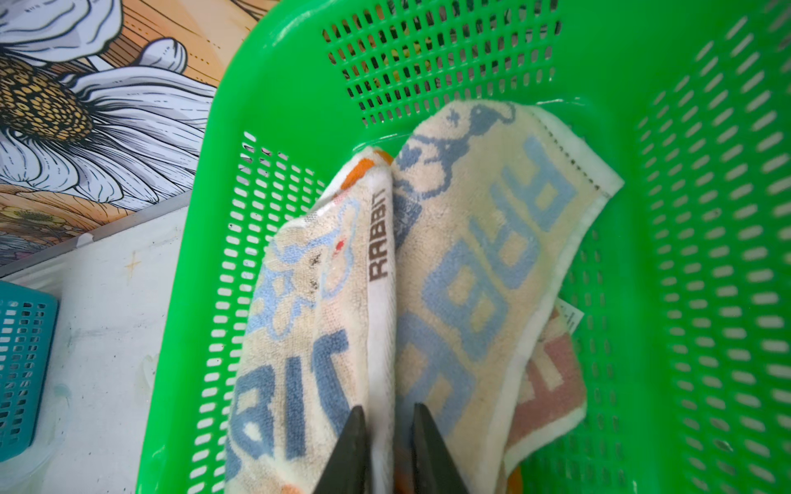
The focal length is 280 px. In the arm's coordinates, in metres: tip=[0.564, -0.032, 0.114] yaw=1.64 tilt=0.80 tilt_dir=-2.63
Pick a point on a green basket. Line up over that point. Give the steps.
Green basket: pixel (299, 64)
Going straight down, the gripper lands at: (384, 420)
Error right in the picture ~ -0.066 m
Error up in the picture ~ 0.182 m
Picture right, in the arm's axes = (cos(yaw), sin(yaw)) = (cos(1.64), sin(1.64)) = (-0.069, 0.998)
Picture up, in the arm's axes = (-sin(yaw), cos(yaw)) = (-0.998, -0.069)
Move = error right * picture right + error up * picture up = -0.066 * (-0.069, 0.998) + 0.182 * (-0.998, -0.069) = (-0.177, -0.078) m
Target = tip + move = (0.564, -0.032) + (-0.177, -0.078) = (0.387, -0.110) m
Length of the move = sqrt((-0.177)**2 + (-0.078)**2) = 0.193 m
Lined up before moving (within 0.02 m)? 0.193 >= 0.02, so no
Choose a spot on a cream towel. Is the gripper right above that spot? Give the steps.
Cream towel: pixel (470, 264)
Going straight down, the gripper lands at: (384, 420)
Error right in the picture ~ 0.030 m
Error up in the picture ~ 0.052 m
Picture right, in the arm's axes = (cos(yaw), sin(yaw)) = (cos(1.64), sin(1.64)) = (-0.069, 0.998)
Picture up, in the arm's axes = (-sin(yaw), cos(yaw)) = (-0.998, -0.069)
Move = error right * picture right + error up * picture up = 0.030 * (-0.069, 0.998) + 0.052 * (-0.998, -0.069) = (-0.054, 0.026) m
Target = tip + move = (0.564, -0.032) + (-0.054, 0.026) = (0.510, -0.006) m
Length of the move = sqrt((-0.054)**2 + 0.026**2) = 0.060 m
Lined up (within 0.02 m)? 0.060 >= 0.02, so no
